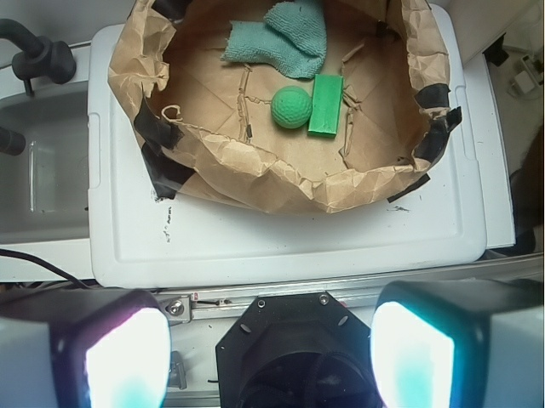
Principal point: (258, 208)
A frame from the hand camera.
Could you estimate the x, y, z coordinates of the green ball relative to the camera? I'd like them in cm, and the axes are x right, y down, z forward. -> (3.0, -9.4, 26.1)
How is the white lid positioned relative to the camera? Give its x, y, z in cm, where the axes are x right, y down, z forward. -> (2.3, 3.6, 28.3)
